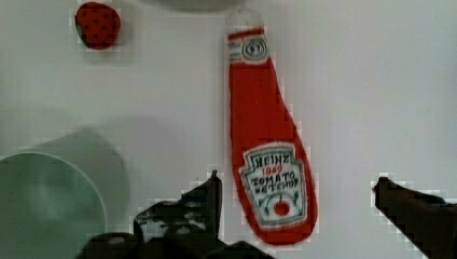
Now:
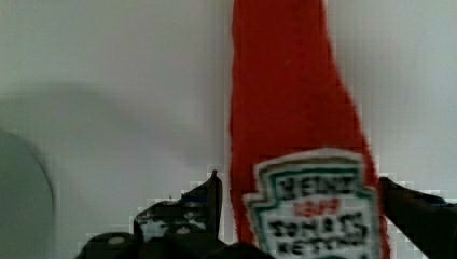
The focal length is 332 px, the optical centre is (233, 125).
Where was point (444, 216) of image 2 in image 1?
on the gripper
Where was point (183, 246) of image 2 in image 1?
on the gripper
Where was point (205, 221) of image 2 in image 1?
on the gripper
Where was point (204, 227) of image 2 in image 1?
on the gripper
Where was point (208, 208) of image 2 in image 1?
on the gripper
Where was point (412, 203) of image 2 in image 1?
on the gripper
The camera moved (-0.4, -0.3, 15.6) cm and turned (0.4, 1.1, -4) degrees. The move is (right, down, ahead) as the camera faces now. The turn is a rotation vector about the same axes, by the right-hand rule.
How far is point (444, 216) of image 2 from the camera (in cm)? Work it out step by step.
Match in image 1: it moves with the camera, so can't triangulate
Depth ≈ 11.9 cm
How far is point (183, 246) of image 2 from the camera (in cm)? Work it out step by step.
Match in image 1: it moves with the camera, so can't triangulate
Depth ≈ 9.4 cm
